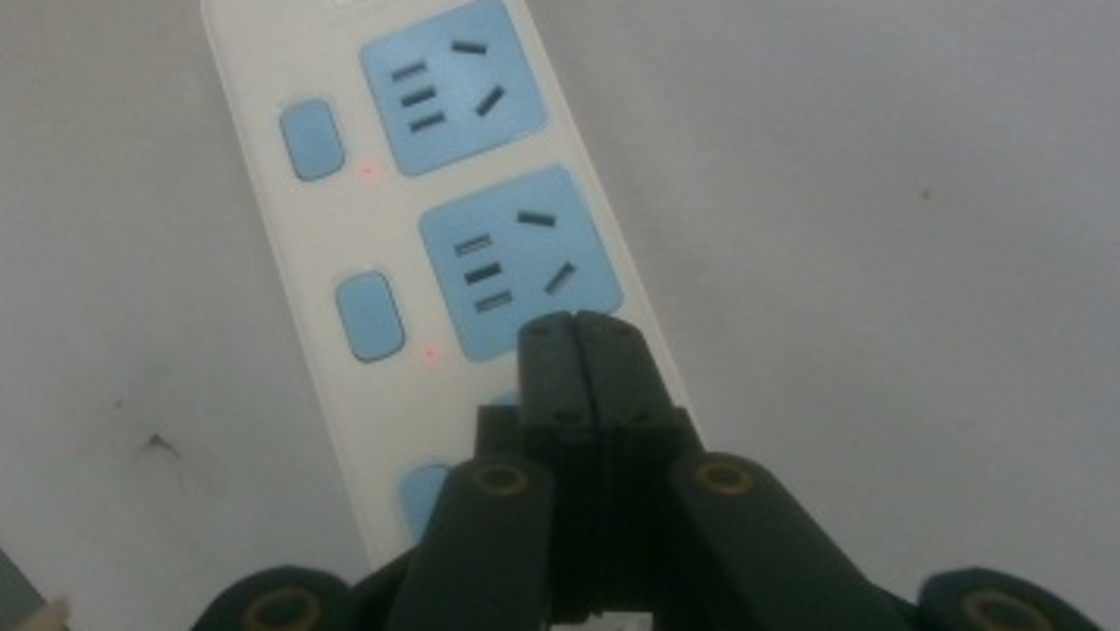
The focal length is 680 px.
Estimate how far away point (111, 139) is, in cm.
17.7
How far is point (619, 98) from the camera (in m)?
0.17
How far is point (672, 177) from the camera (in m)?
0.17
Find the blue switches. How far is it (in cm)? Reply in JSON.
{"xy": [368, 315], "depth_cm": 13.9}
